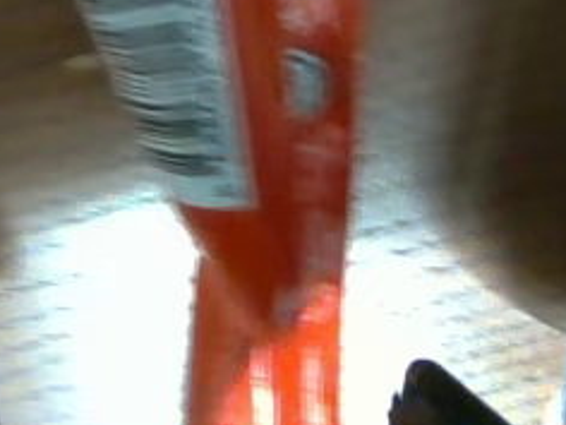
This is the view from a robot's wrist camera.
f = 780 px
Measured in 3D, the distance from the surface at x=39, y=162 to the surface at x=183, y=147 is 0.031 metres.
From where the picture was taken, the surface at x=39, y=162 is about 0.103 metres away.
Measured in 3D, the distance from the surface at x=377, y=286 to the surface at x=478, y=20 is 0.042 metres.
In this photo, of the surface at x=377, y=286 and the surface at x=300, y=70, the more distant one is the surface at x=377, y=286.
From the surface at x=265, y=418 to the surface at x=8, y=154 it is 0.049 metres.
The estimated depth of the surface at x=265, y=418 from the camera is 0.105 metres.
From the lens, the surface at x=8, y=154 is about 0.102 metres away.
